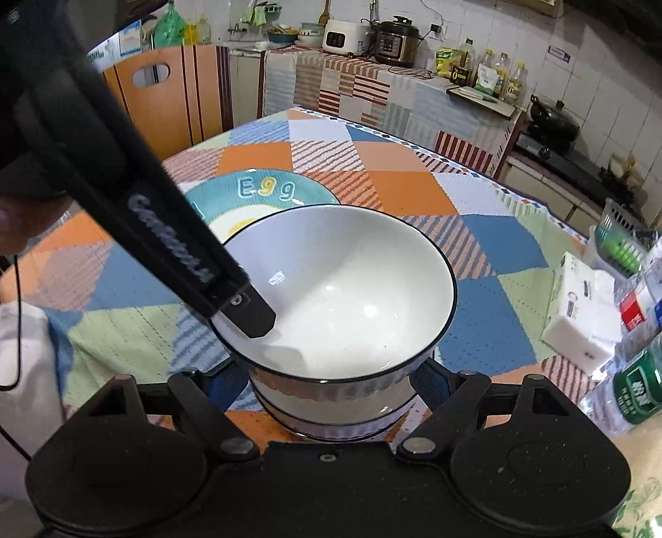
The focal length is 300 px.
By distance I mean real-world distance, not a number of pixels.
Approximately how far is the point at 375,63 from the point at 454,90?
18.33 inches

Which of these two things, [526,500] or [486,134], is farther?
[486,134]

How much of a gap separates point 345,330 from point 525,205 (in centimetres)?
51.2

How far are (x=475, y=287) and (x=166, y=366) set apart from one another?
33.6 cm

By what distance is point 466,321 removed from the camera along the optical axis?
0.301 meters

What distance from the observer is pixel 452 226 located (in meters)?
0.404

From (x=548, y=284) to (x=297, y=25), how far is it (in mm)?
2062

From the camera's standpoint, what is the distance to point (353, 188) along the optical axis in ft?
1.448

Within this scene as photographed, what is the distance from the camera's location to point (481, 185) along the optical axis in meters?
0.496

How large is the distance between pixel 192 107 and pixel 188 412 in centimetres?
78.8

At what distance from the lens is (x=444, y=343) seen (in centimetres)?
28.3

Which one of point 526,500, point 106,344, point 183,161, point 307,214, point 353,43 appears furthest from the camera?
point 353,43

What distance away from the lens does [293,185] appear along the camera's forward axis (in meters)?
0.365

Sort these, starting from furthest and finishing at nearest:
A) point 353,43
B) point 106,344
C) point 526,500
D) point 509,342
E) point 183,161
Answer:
1. point 353,43
2. point 183,161
3. point 509,342
4. point 106,344
5. point 526,500

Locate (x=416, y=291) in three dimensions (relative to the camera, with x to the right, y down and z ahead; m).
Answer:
(0.044, 0.001, 0.145)

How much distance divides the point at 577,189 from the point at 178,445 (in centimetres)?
143.3

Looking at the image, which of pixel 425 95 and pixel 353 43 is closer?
pixel 425 95

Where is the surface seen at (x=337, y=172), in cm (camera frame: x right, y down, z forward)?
(2.0, -18.5, 46.7)

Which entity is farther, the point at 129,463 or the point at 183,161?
the point at 183,161

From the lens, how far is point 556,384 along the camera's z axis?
25.5cm

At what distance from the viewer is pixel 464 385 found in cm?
8.7

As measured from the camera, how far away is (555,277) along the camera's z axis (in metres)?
0.361

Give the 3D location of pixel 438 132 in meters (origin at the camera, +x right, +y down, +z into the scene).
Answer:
(0.481, -0.661, 1.125)
